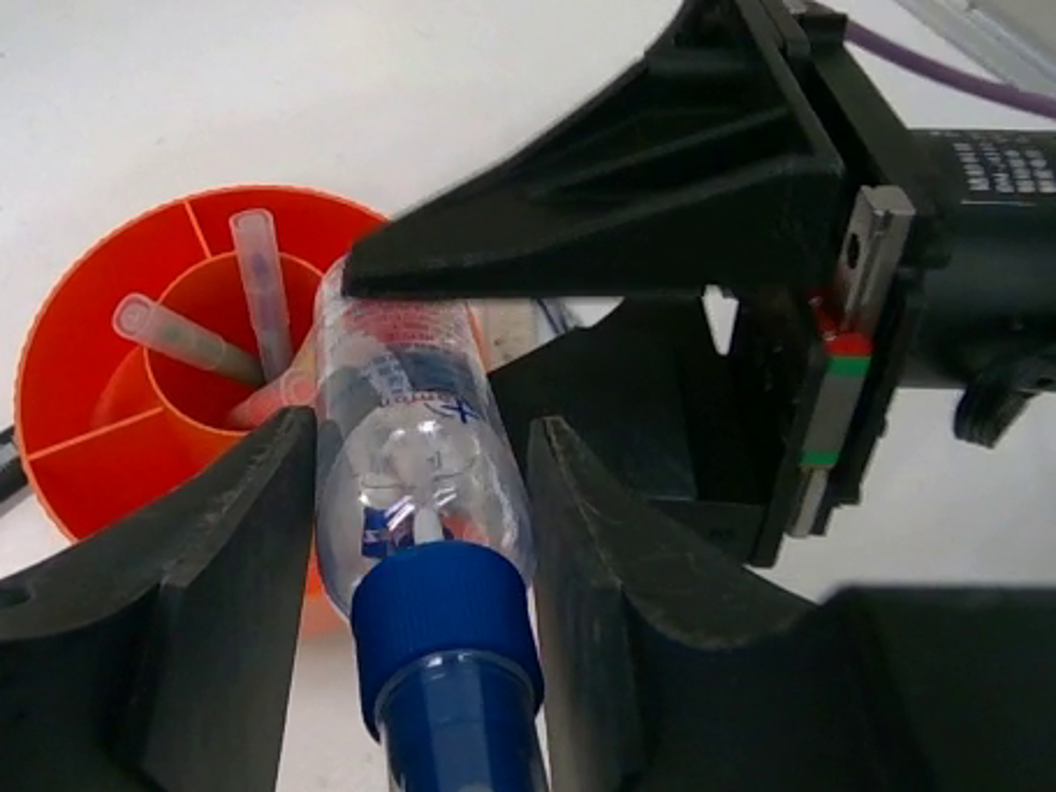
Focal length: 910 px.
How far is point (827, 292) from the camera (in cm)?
15.8
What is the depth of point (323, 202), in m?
0.323
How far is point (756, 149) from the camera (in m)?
0.156
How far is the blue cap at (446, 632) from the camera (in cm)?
10.6
